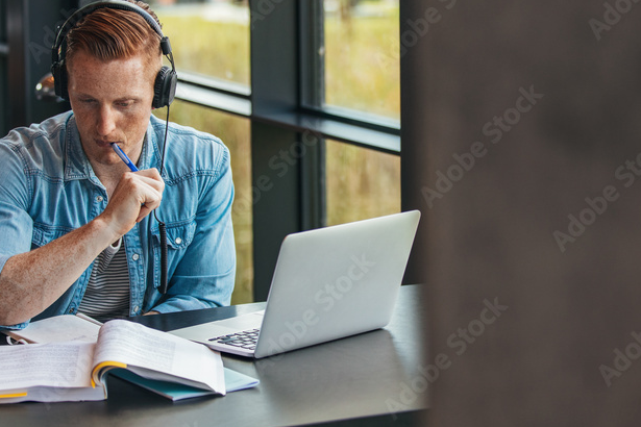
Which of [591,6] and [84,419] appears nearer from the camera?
[591,6]

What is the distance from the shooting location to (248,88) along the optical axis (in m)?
3.76

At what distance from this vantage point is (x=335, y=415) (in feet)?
4.58

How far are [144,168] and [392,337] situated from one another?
64cm

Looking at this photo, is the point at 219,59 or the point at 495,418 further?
the point at 219,59

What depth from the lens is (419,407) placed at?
43cm

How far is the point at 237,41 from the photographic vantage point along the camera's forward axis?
3755 mm

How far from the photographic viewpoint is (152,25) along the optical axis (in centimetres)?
206

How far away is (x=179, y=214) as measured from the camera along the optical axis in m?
2.09

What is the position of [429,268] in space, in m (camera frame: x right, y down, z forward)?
(0.04, 0.02, 0.38)

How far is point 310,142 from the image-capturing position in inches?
132

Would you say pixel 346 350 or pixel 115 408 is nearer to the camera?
pixel 115 408

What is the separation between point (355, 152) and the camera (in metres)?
3.13

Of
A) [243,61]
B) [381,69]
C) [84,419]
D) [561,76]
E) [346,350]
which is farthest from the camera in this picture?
[243,61]

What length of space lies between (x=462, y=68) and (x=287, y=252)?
3.79 ft

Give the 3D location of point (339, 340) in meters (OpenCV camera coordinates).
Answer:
(0.03, 0.20, 1.73)

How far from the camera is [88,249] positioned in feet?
5.96

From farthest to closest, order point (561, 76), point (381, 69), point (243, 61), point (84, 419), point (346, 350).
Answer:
point (243, 61) > point (381, 69) > point (346, 350) > point (84, 419) > point (561, 76)

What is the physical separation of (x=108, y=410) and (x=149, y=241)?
699 mm

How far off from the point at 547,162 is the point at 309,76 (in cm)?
308

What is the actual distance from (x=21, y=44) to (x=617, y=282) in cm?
461

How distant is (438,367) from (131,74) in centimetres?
168

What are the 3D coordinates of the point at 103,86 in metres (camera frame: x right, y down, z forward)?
(-0.39, -0.23, 1.98)
